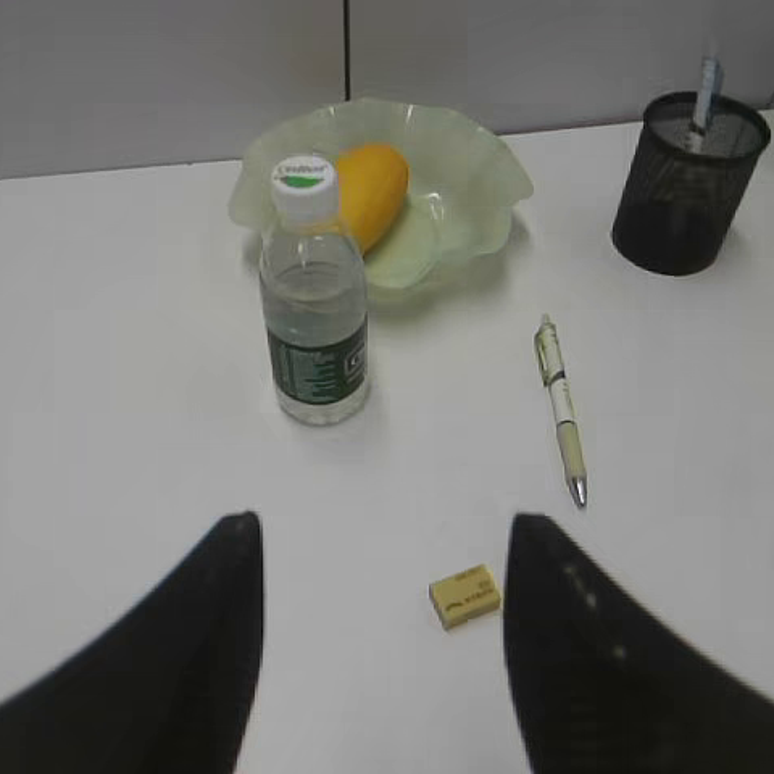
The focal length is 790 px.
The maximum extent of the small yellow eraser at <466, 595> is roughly 3 cm.
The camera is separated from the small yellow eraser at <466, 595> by 41 cm.
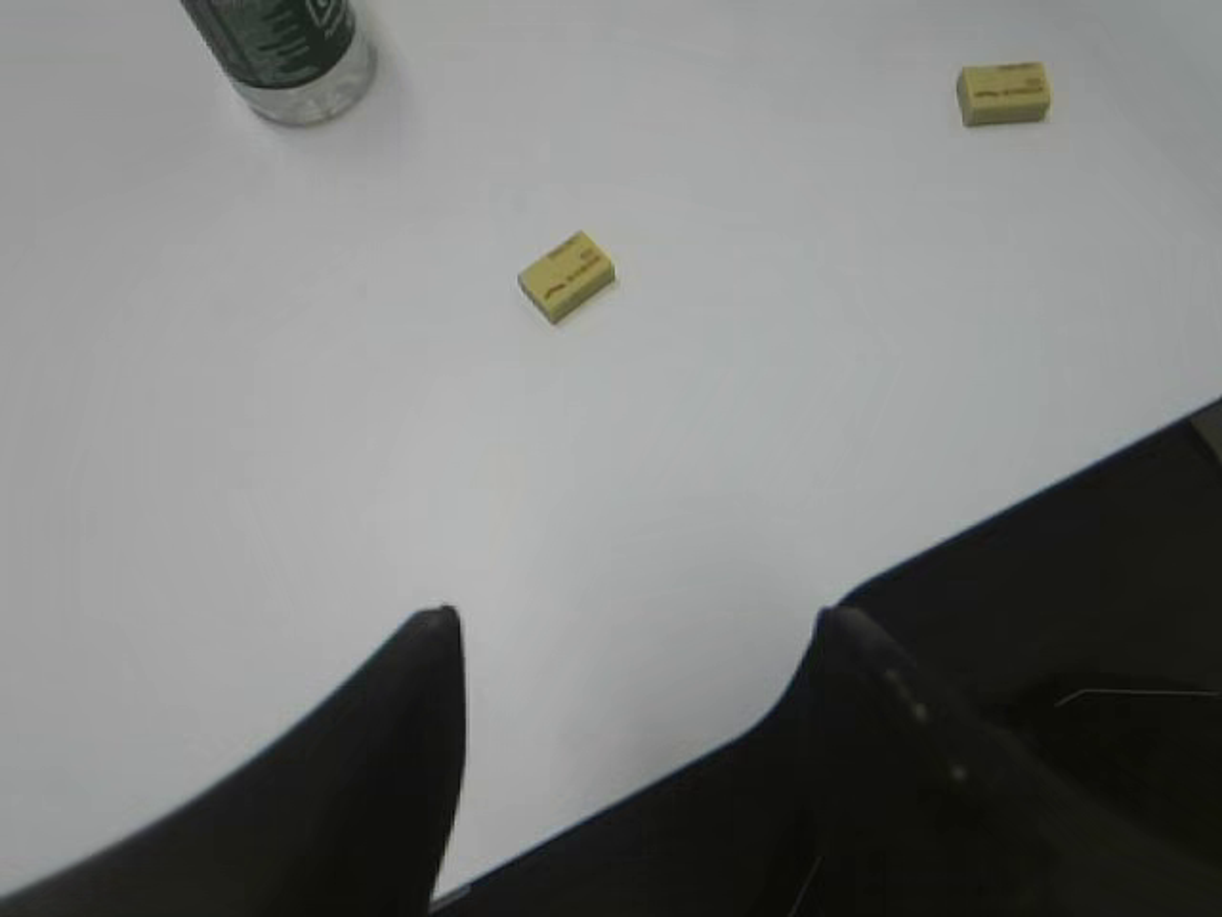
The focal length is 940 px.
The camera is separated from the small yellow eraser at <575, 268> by 36 cm.
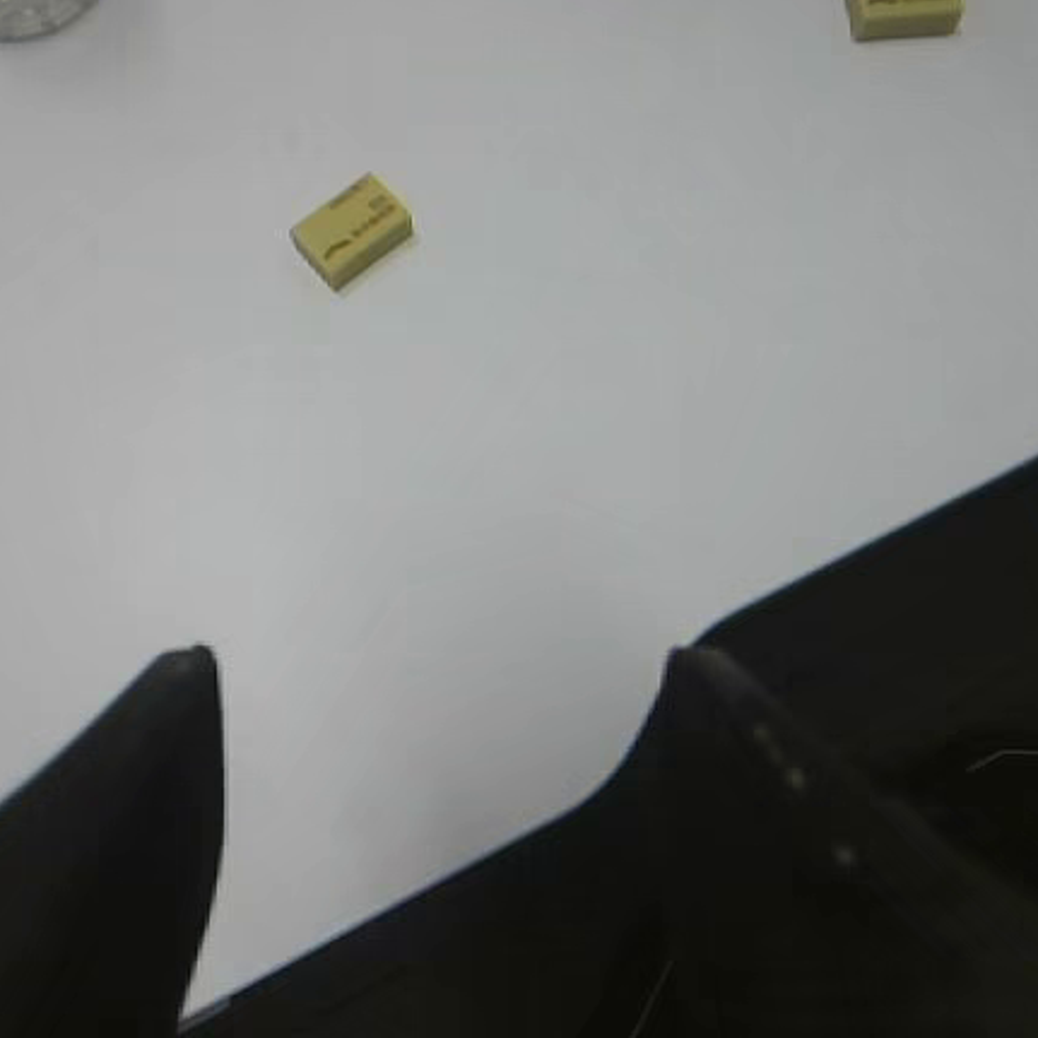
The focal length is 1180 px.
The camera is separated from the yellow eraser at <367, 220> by 36 cm.
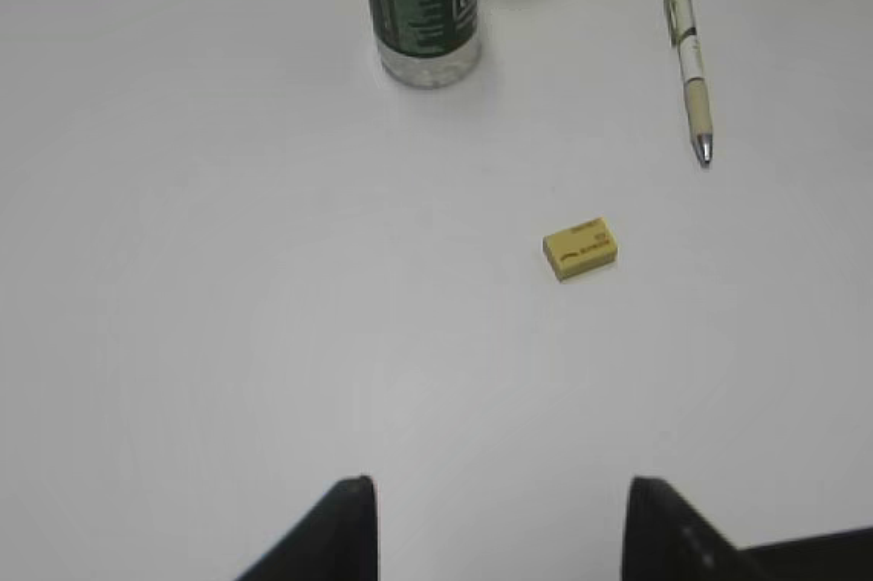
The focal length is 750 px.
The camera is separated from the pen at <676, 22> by 44 cm.
